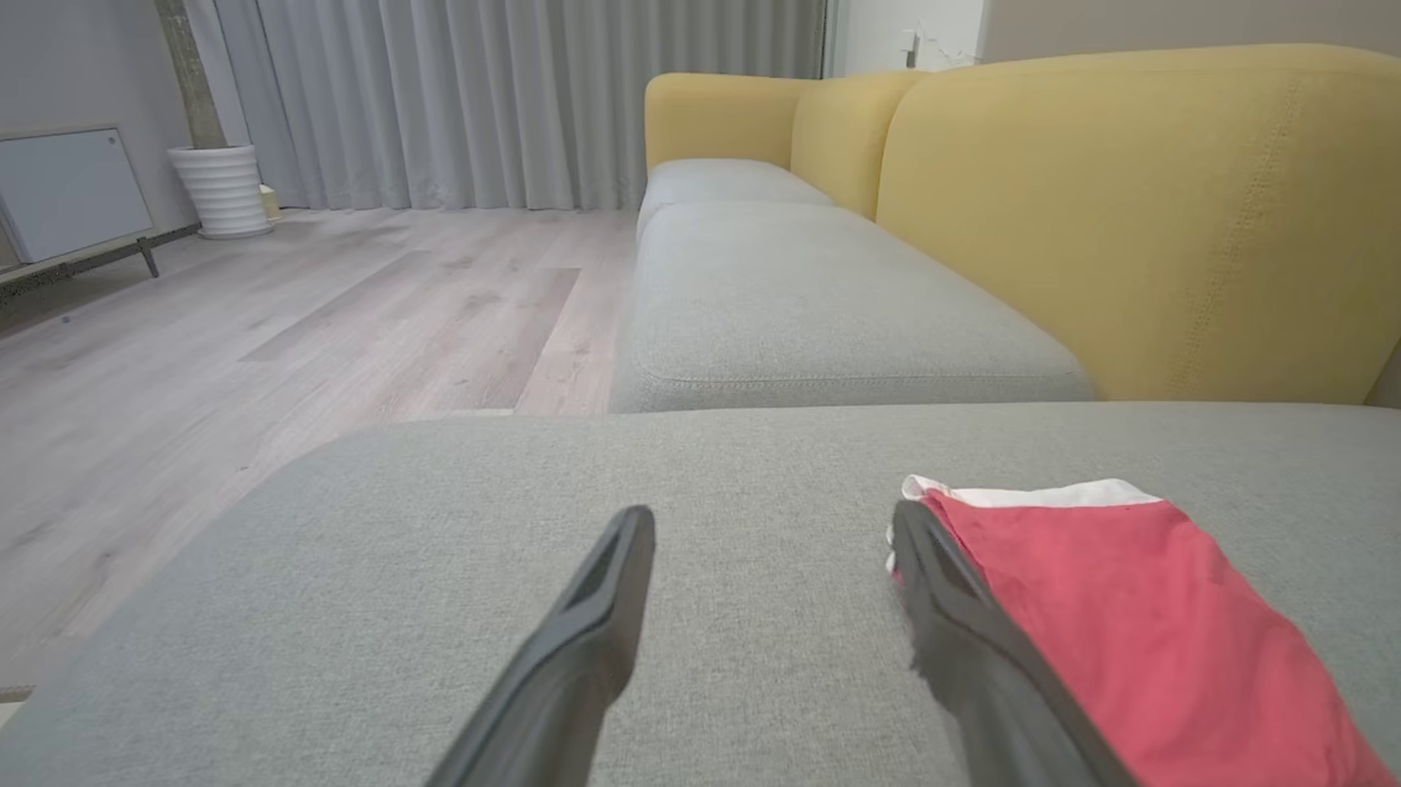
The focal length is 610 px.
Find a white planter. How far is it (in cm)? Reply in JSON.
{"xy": [217, 173], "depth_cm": 248.2}
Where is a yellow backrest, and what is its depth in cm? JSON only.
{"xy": [1200, 200], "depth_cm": 61.0}
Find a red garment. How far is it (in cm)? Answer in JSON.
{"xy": [1195, 676], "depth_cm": 20.4}
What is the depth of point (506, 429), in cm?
45.4
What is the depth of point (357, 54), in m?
2.968
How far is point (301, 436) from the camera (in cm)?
114.2
